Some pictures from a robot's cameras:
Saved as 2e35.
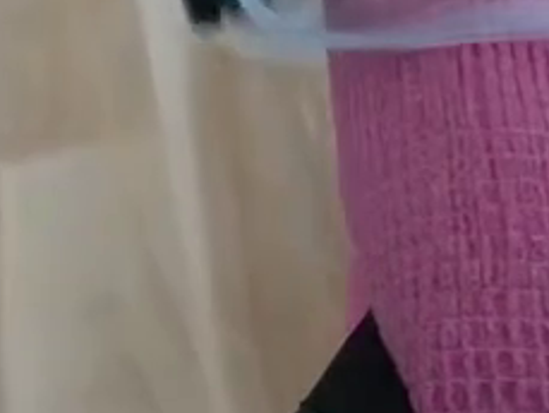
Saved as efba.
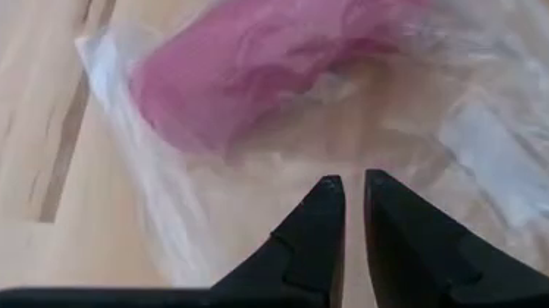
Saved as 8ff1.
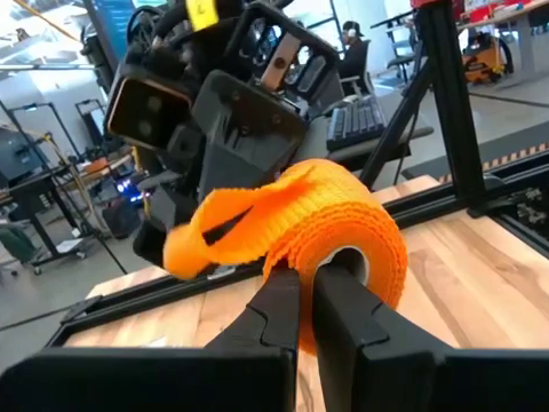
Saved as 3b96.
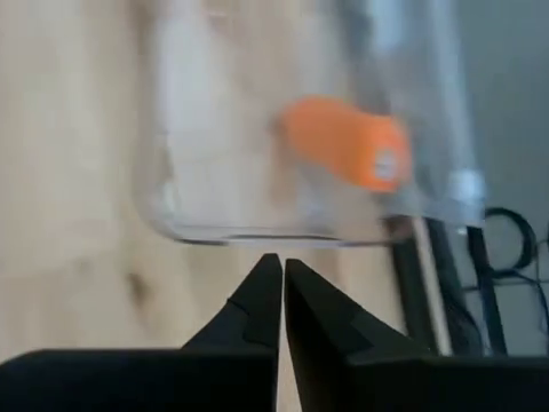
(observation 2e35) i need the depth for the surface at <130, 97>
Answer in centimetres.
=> 22.0
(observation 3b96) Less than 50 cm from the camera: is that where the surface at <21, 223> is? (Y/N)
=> Y
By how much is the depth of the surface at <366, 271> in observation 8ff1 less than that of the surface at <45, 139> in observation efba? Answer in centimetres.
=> 14.1
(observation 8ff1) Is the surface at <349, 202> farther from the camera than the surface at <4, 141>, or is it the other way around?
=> surface at <4, 141>
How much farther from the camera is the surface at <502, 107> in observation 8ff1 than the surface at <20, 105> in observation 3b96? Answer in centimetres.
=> 335.1
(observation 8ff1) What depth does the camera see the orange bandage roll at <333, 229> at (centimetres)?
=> 9.6
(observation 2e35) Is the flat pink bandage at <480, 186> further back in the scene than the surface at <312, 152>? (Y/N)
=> N
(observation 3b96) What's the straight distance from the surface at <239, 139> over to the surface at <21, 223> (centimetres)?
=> 17.6
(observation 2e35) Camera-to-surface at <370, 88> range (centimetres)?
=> 9.1
